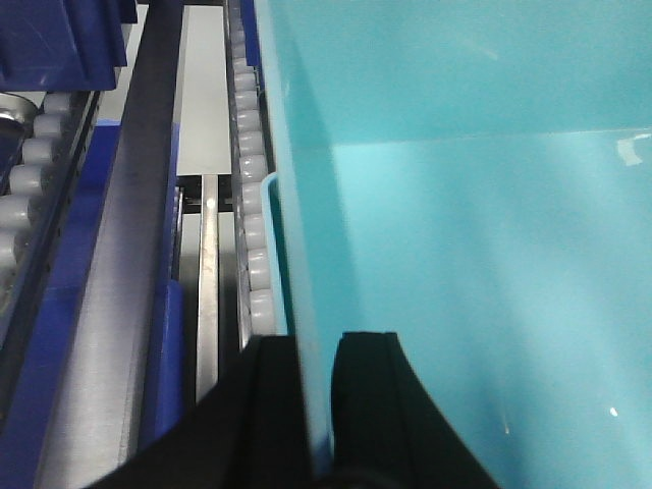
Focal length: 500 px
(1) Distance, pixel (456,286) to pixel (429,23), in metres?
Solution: around 0.107 metres
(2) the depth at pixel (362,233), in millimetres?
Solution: around 226 millimetres
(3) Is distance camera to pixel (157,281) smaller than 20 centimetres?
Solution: no
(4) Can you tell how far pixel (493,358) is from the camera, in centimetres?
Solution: around 20.3 centimetres
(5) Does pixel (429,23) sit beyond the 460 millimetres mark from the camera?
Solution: no
